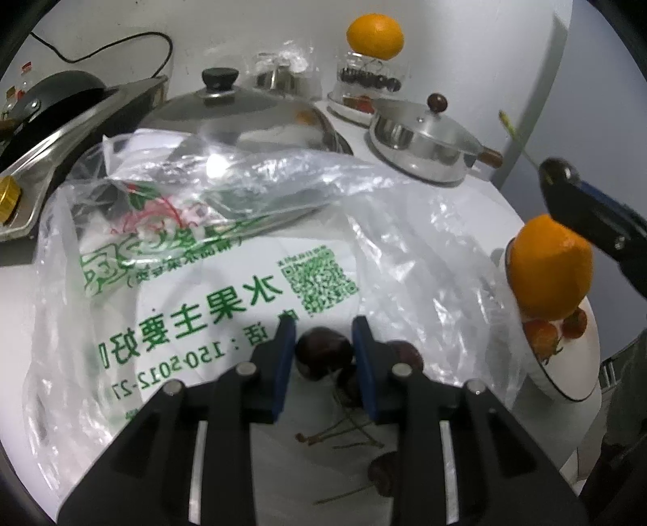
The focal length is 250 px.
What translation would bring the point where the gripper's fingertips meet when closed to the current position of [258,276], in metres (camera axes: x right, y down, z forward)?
(-0.043, -0.025, 0.033)

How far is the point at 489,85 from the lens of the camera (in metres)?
0.42

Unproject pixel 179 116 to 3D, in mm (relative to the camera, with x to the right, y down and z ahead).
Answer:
(-140, -142, 183)

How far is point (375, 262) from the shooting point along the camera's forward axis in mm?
172

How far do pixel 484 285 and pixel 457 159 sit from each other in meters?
0.19

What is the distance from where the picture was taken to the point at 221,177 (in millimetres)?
143

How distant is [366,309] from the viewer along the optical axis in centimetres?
16.1

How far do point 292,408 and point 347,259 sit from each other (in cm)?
11.1

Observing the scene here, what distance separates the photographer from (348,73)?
12.74 inches

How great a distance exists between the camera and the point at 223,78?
19.0 centimetres

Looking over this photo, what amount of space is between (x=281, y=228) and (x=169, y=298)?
0.10m

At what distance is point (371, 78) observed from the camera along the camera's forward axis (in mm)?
323

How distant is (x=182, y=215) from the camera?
0.15m

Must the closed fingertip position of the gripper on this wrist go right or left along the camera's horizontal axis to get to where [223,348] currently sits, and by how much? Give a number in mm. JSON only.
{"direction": "left", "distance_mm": 57}

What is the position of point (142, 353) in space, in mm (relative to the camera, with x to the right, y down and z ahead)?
(-109, 56, 114)

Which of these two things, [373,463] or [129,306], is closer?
[373,463]

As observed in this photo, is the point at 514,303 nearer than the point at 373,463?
No

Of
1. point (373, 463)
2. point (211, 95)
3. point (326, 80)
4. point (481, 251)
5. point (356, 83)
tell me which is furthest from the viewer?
point (326, 80)

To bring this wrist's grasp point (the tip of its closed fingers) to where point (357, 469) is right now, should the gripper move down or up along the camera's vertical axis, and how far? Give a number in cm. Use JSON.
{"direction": "down", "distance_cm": 7.5}

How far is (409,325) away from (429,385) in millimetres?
90

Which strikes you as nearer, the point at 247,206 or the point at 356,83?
the point at 247,206

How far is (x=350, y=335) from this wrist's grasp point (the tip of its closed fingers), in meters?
0.03

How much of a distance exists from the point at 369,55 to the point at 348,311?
39.1 cm

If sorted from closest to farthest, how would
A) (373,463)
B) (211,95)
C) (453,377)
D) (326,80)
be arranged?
1. (373,463)
2. (453,377)
3. (211,95)
4. (326,80)

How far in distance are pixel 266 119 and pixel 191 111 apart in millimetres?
80

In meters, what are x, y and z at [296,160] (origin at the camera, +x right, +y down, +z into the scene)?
(-0.015, -0.062, 0.141)

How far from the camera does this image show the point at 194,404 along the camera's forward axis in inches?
2.39
